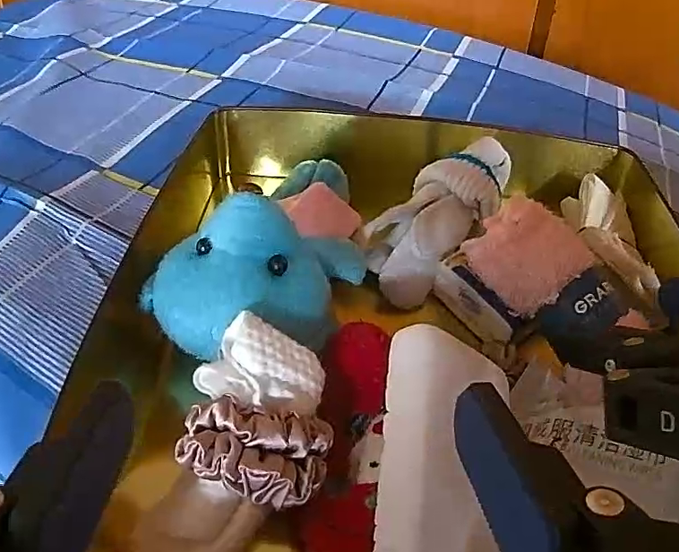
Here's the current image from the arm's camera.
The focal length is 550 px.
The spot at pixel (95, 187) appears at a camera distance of 34 centimeters.
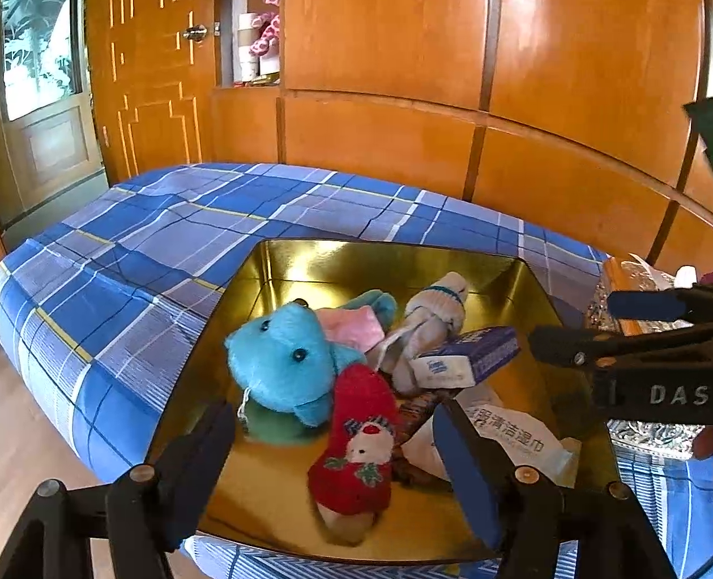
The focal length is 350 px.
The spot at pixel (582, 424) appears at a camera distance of 20 centimeters.
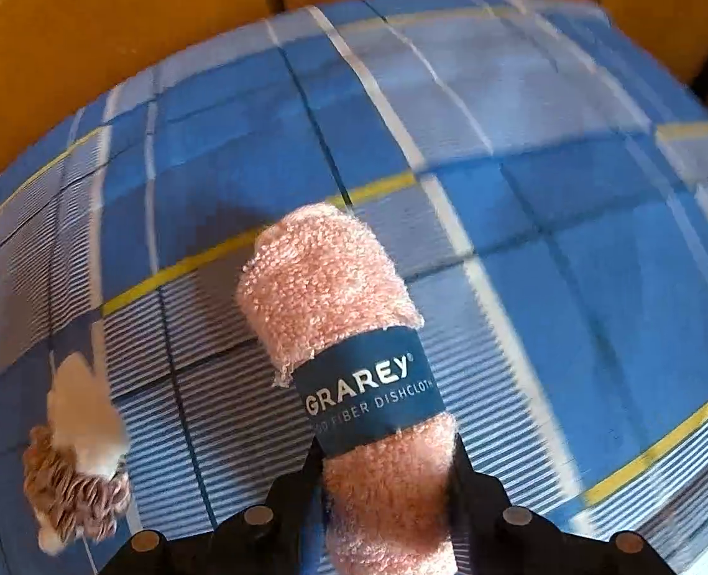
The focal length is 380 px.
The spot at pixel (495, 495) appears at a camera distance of 8 centimeters.
